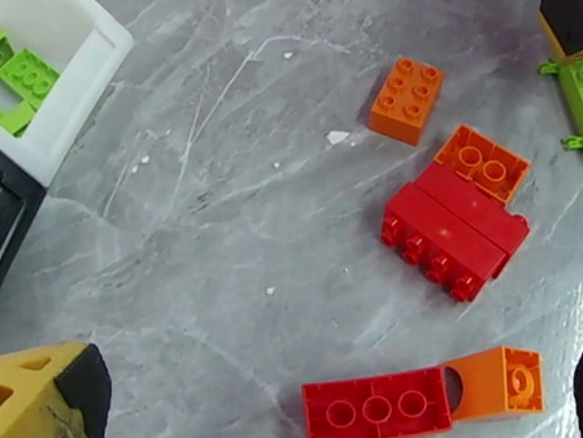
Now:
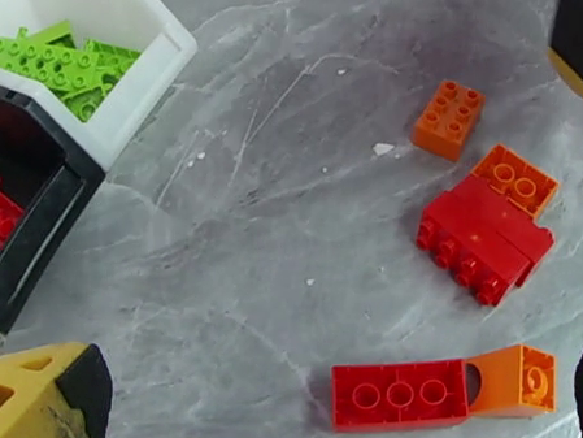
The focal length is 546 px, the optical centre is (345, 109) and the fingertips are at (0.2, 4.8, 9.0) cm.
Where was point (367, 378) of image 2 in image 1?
[340, 394]
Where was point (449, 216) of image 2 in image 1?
[415, 211]
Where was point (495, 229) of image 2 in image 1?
[465, 221]
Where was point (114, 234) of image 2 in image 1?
[63, 253]
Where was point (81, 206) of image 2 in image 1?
[24, 227]
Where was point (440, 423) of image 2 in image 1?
[423, 434]
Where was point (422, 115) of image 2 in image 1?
[378, 97]
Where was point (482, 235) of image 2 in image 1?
[451, 229]
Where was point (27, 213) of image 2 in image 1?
out of view
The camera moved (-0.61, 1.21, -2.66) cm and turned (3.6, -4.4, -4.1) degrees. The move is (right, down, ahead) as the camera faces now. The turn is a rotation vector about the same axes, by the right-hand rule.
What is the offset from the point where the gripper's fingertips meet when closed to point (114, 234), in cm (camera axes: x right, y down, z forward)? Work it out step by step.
Same point in image 1: (63, 253)
Lens distortion: too large to triangulate
Depth: about 30.9 cm
Right of the camera: about -14.3 cm
Down from the camera: about 7.7 cm
Offset = (right, down, depth) - fingertips = (-14.3, 7.7, 30.9) - (0.2, 4.8, 9.0) = (-14.5, 2.9, 21.9) cm
Between the fingers? no
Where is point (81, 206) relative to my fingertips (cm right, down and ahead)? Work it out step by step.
Same point in image 1: (24, 227)
Lens distortion: too large to triangulate
Depth: about 29.1 cm
Right of the camera: about -15.7 cm
Down from the camera: about 5.7 cm
Offset = (right, down, depth) - fingertips = (-15.7, 5.7, 29.1) - (0.2, 4.8, 9.0) = (-15.9, 0.9, 20.1) cm
Between the fingers? no
